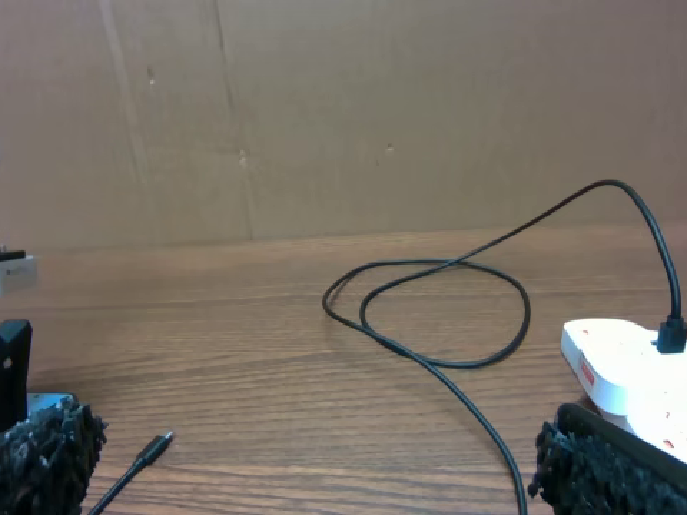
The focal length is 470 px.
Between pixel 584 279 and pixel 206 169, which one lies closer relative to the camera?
pixel 584 279

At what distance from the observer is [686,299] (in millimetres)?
441

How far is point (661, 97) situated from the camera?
0.543 metres

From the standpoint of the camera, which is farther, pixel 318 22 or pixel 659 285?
pixel 318 22

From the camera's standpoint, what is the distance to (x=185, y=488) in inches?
11.64

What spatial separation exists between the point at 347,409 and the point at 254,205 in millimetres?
361

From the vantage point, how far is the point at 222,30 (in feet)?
1.775

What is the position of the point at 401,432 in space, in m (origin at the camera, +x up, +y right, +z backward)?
(-0.122, 0.040, -0.325)

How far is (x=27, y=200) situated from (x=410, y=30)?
1.886ft

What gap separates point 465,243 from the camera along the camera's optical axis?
0.584m

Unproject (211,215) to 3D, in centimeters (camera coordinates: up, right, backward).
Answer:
(5.9, -18.5, -64.2)

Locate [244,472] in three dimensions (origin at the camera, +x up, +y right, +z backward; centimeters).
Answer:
(-14.2, -6.6, -30.3)

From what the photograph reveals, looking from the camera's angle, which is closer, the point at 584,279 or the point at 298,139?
the point at 584,279

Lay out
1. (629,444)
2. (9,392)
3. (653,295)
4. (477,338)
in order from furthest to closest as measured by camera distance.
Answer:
1. (653,295)
2. (477,338)
3. (9,392)
4. (629,444)

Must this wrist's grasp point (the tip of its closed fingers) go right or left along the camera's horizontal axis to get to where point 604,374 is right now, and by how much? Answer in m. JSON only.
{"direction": "right", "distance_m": 0.164}

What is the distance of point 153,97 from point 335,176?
0.827 ft

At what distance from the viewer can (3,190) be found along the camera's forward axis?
2.123 ft

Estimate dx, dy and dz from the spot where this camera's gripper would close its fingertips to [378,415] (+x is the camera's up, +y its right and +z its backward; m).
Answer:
(-0.081, 0.029, -0.245)

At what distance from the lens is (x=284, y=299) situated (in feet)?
1.631

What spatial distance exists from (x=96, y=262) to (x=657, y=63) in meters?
0.736

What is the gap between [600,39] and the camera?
0.522m

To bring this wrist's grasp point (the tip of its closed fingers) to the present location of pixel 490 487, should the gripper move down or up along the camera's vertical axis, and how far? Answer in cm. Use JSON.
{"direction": "down", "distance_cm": 10.4}

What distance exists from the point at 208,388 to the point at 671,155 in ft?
1.935

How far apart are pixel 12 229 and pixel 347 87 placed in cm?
53.9

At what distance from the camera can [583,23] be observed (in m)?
0.516

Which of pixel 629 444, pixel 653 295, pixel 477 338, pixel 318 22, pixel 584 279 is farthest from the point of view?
pixel 318 22

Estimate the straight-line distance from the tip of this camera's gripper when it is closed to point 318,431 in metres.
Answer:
0.253
